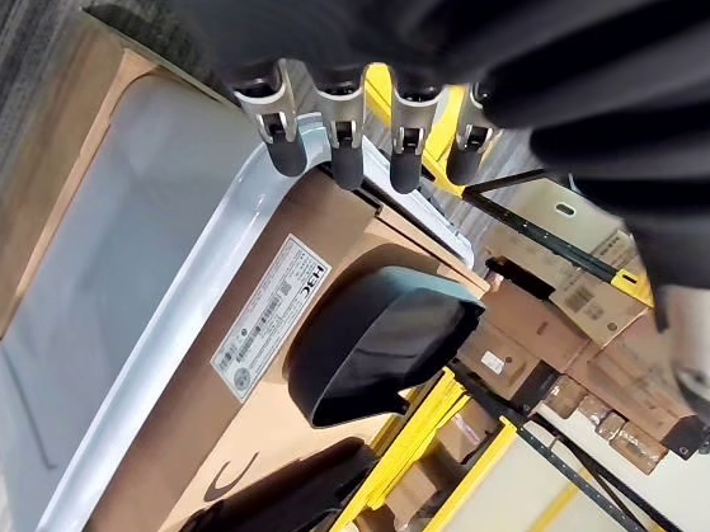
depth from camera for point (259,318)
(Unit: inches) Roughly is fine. Approximately 12 inches.
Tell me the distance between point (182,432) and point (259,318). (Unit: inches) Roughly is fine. It comes to 5 inches.
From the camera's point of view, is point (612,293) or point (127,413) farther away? point (612,293)
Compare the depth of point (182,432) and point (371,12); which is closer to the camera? Going with point (371,12).
